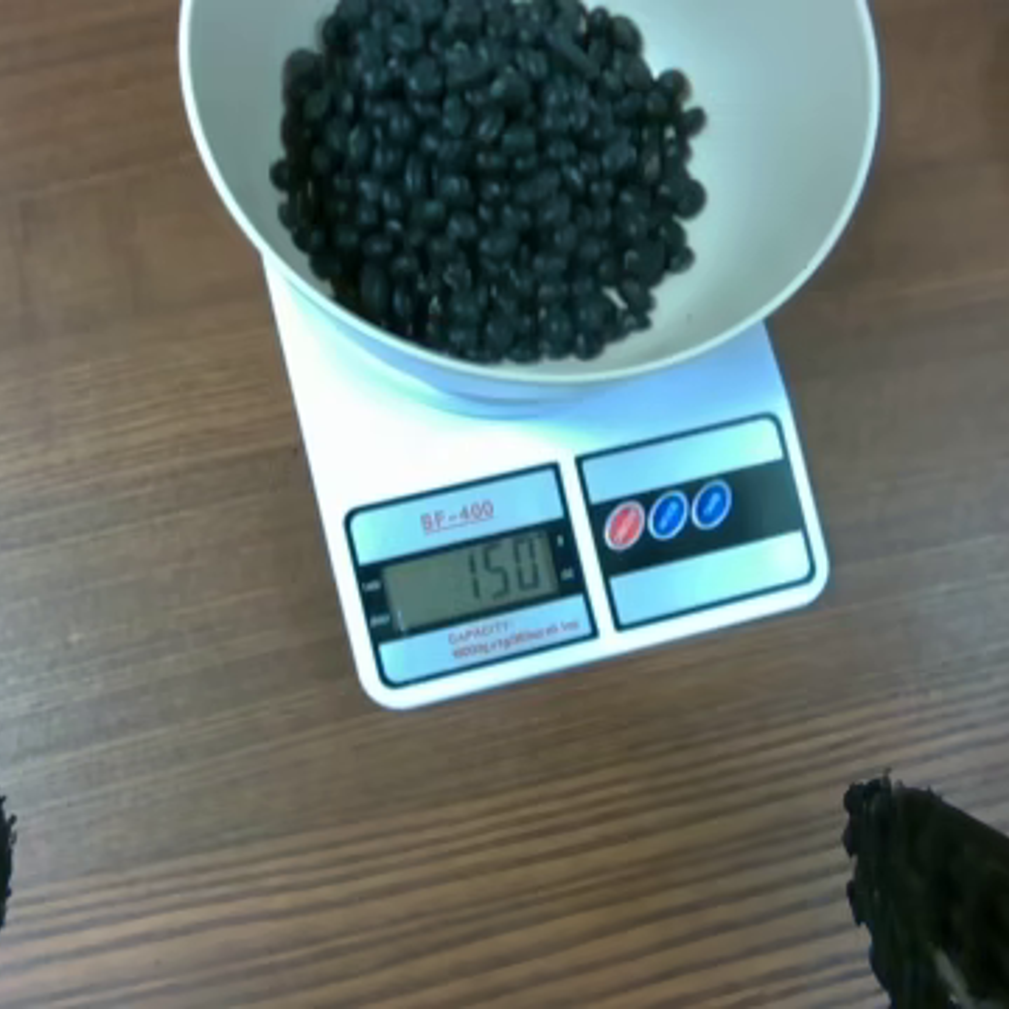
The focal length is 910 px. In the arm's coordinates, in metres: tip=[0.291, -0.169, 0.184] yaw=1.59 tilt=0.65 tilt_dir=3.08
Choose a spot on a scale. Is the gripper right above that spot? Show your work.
Scale: pixel (575, 533)
Going straight down, the gripper lands at: (413, 734)
Gap right in the image ≈ 0.049 m
Gap up in the image ≈ 0.061 m
Image right, in the arm's axes = (cos(yaw), sin(yaw)) = (cos(1.59), sin(1.59)) = (-0.019, 1.000)
Image up, in the arm's axes = (-sin(yaw), cos(yaw)) = (-1.000, -0.019)
Move = gap right × image right + gap up × image up = 0.049 × (-0.019, 1.000) + 0.061 × (-1.000, -0.019) = (-0.062, 0.048) m
Goal = tip + move = (0.291, -0.169) + (-0.062, 0.048) = (0.229, -0.121) m
Length of the move = √((-0.062)² + 0.048²) = 0.078 m
Lined up (within 0.02 m)? 0.078 ≥ 0.02, so no
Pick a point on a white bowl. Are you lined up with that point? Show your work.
White bowl: pixel (774, 57)
Going straight down, the gripper lands at: (413, 734)
Gap right in the image ≈ 0.098 m
Gap up in the image ≈ 0.188 m
Image right, in the arm's axes = (cos(yaw), sin(yaw)) = (cos(1.59), sin(1.59)) = (-0.019, 1.000)
Image up, in the arm's axes = (-sin(yaw), cos(yaw)) = (-1.000, -0.019)
Move = gap right × image right + gap up × image up = 0.098 × (-0.019, 1.000) + 0.188 × (-1.000, -0.019) = (-0.190, 0.094) m
Goal = tip + move = (0.291, -0.169) + (-0.190, 0.094) = (0.101, -0.075) m
Length of the move = √((-0.190)² + 0.094²) = 0.212 m
Lined up (within 0.02 m)? 0.212 ≥ 0.02, so no
